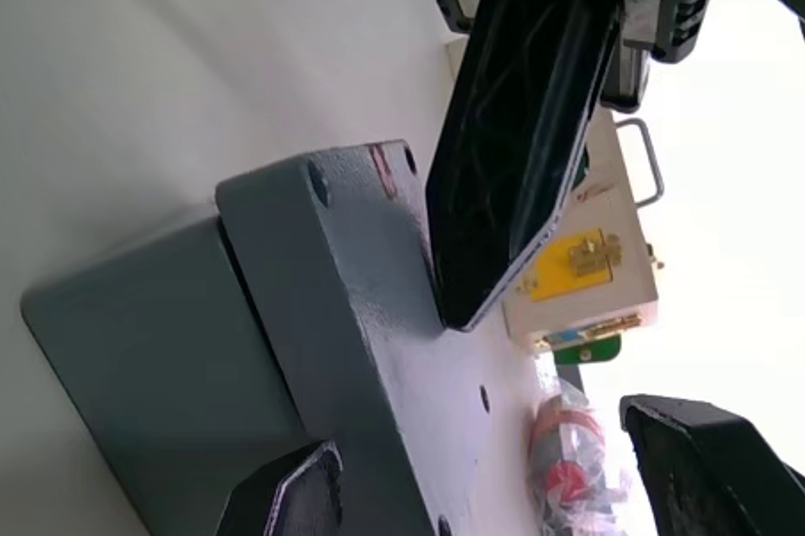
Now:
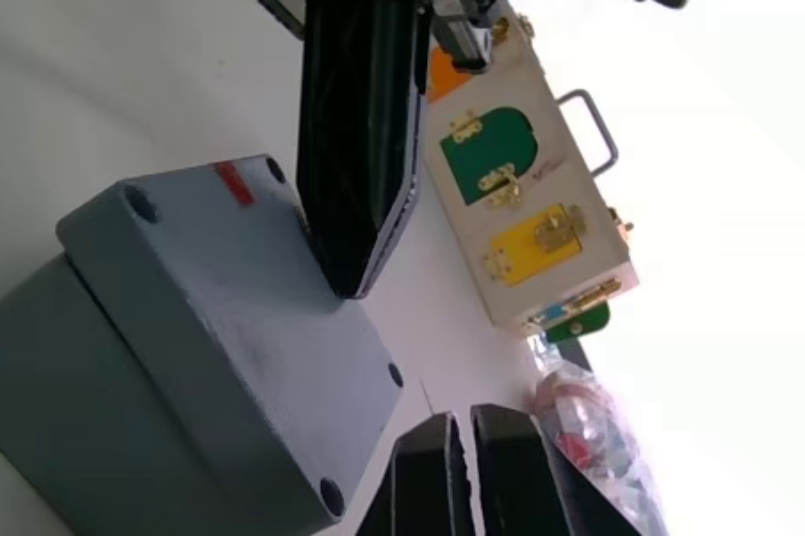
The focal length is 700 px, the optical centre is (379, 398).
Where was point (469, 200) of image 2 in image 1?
hidden
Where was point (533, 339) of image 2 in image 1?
[542, 358]
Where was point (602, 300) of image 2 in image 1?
[619, 332]
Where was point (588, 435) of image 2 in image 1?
[585, 465]
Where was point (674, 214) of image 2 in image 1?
[695, 260]
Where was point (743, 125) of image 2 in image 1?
[780, 186]
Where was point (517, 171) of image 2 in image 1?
hidden
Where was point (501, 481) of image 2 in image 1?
on the gripper
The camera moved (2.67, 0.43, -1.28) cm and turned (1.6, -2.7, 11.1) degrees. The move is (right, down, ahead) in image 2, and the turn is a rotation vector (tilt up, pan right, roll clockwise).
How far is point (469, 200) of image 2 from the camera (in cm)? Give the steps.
Match in image 1: hidden, so can't triangulate
Depth ≈ 57.9 cm
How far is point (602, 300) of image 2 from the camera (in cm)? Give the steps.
Match in image 1: (619, 332)
Lens distortion: small
Without the rotation = (619, 332) rotated by (-1.6, 2.7, -11.1) degrees = (640, 302)
Shift in x = 640 − 602 = 38 px
Pixels from centre = 640 − 379 = 261 px
Depth = (focal length × move right − pixels from centre × move ahead) ÷ shift = (700 × 2.67 − 261 × (-1.28)) ÷ 38 = (1869 − (-334.08)) ÷ 38 = 2203.08 ÷ 38 = 58.0 cm
